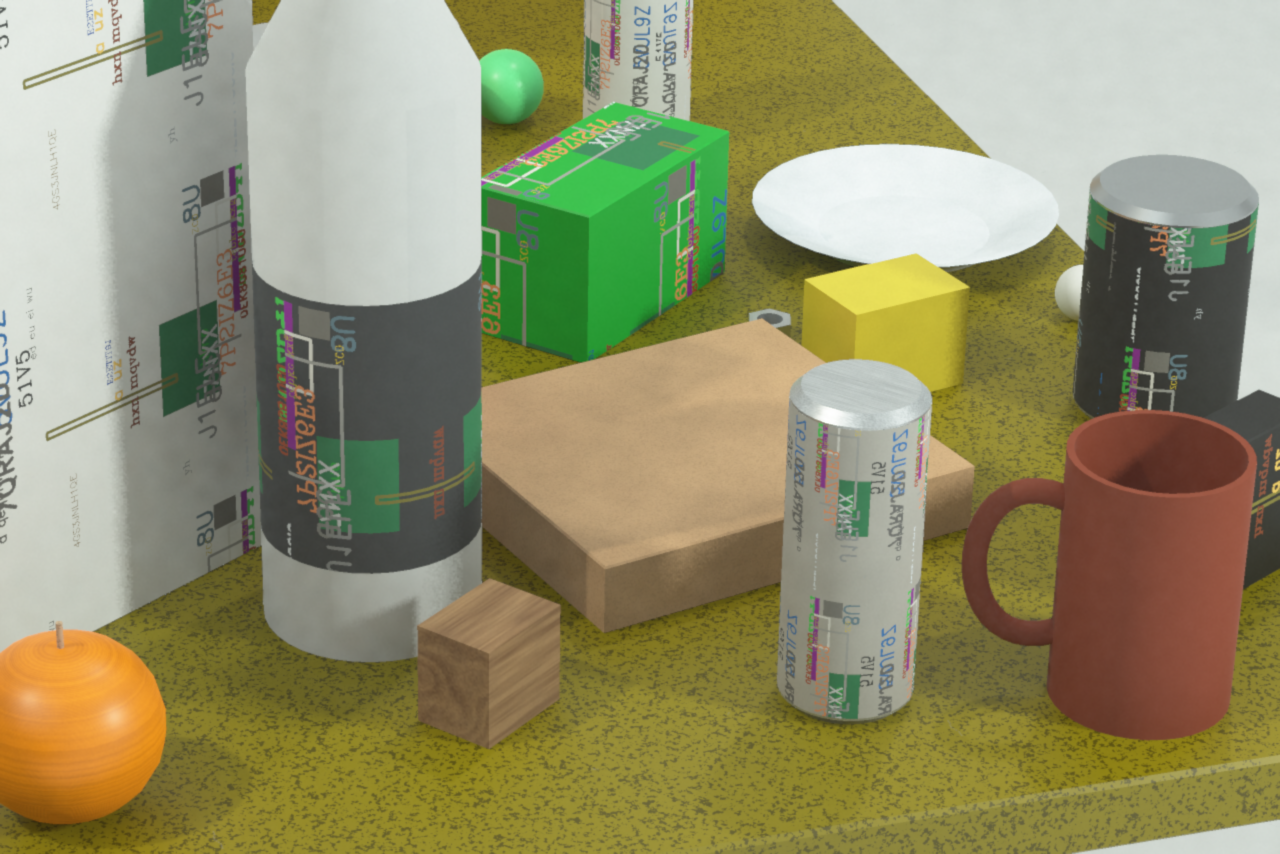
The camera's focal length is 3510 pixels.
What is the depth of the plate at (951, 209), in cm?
173.8
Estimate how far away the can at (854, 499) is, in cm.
135.4
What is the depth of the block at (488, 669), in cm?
141.2
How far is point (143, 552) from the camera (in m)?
1.41
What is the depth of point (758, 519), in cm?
143.0
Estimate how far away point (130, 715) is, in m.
1.25
